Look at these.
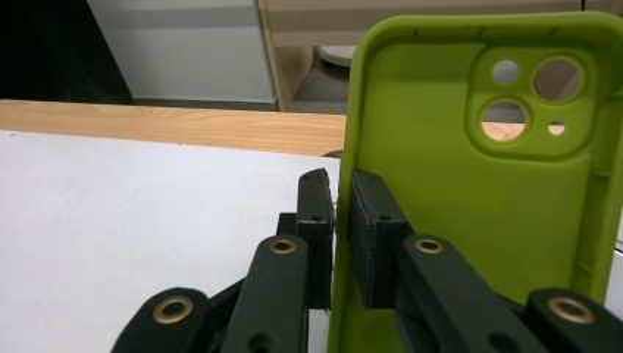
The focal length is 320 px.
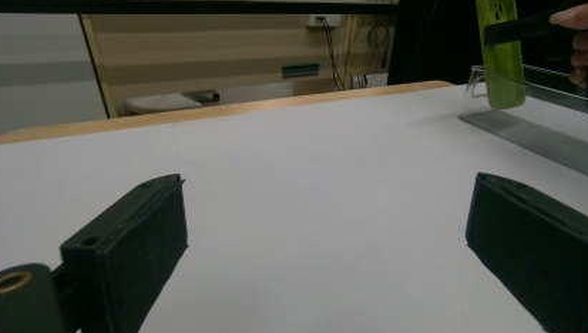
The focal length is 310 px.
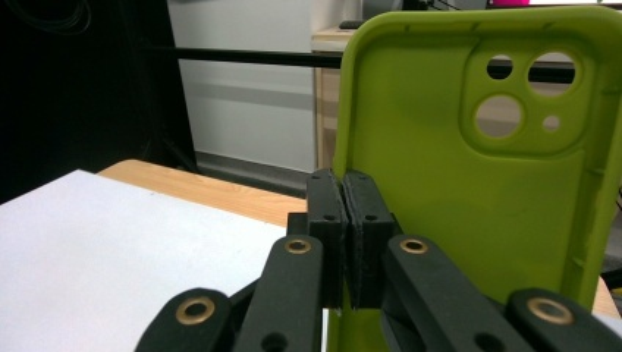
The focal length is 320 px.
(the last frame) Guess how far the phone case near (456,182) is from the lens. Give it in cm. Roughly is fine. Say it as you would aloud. eleven centimetres
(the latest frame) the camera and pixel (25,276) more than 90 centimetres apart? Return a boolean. false
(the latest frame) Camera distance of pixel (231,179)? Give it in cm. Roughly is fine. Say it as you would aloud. one hundred seventy-five centimetres
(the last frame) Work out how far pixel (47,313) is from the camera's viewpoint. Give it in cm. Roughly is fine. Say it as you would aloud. thirty-two centimetres
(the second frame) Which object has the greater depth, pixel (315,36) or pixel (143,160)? pixel (315,36)
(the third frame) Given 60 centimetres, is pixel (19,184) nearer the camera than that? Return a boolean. false
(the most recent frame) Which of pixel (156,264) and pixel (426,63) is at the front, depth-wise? pixel (426,63)
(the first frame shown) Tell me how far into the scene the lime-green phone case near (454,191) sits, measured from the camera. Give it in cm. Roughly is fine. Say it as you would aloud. ten centimetres
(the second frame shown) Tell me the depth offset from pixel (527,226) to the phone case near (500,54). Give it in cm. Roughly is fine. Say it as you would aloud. thirty-one centimetres
